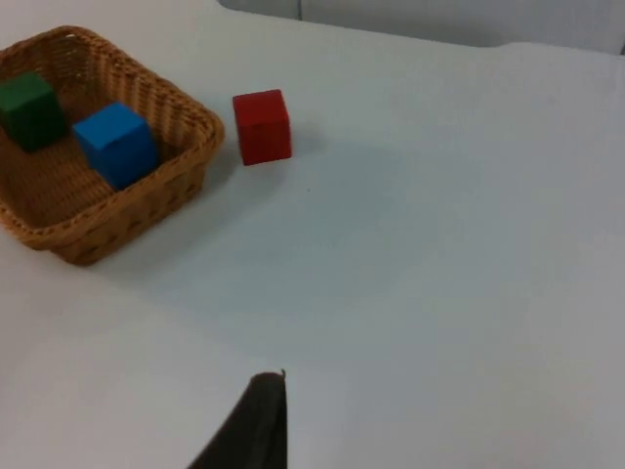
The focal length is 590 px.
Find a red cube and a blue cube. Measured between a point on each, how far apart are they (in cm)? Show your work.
Red cube: at (262, 124), depth ≈ 55.3 cm
Blue cube: at (116, 143), depth ≈ 52.3 cm
Difference across the image ≈ 12.7 cm
Depth difference = 55.3 − 52.3 = 3.0 cm
Total distance = √(difference across the image² + depth difference²) = √(12.7² + 3.0²) = 13.0 cm
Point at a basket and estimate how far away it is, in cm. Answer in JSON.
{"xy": [118, 231], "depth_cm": 50.2}
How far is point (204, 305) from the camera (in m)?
0.48
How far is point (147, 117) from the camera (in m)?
0.60
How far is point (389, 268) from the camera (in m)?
0.49
